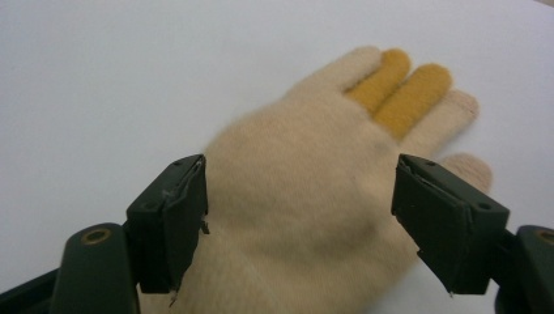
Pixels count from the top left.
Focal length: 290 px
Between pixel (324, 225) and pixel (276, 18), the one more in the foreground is pixel (324, 225).
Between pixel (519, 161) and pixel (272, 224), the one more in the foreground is pixel (272, 224).
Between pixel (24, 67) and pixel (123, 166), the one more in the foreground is pixel (123, 166).
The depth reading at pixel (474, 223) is 6.3 centimetres.
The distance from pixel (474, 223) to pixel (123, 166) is 14.5 centimetres.
